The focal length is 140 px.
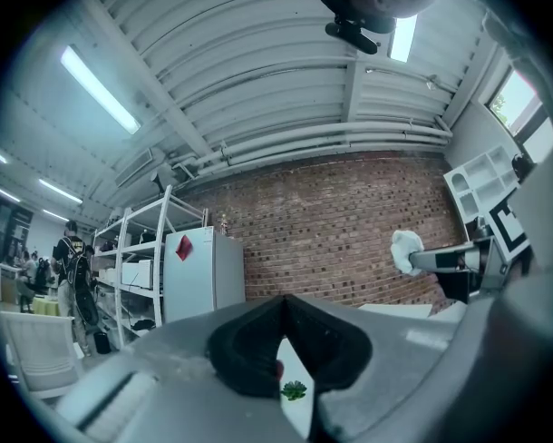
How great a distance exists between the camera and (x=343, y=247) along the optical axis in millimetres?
1199

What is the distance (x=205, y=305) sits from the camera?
28.73 inches

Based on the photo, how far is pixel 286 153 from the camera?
4.811 ft

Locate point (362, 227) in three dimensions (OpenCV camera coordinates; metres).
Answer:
(0.843, 0.056, 1.212)

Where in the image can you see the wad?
(403,251)

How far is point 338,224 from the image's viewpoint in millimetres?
1272

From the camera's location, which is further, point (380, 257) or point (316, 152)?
point (316, 152)

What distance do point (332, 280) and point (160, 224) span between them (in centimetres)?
157.1

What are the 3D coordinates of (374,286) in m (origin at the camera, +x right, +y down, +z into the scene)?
(0.905, 0.597, 1.021)

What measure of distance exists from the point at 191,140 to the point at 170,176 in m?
0.655

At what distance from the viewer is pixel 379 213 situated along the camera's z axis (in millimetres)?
1211

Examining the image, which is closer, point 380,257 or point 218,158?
point 380,257

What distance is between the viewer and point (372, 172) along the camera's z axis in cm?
135.9

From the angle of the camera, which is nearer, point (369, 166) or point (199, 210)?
point (369, 166)

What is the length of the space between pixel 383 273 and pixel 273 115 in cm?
202.6

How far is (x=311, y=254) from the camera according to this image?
1.243m

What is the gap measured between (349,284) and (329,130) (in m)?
1.514

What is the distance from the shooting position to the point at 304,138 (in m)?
1.418
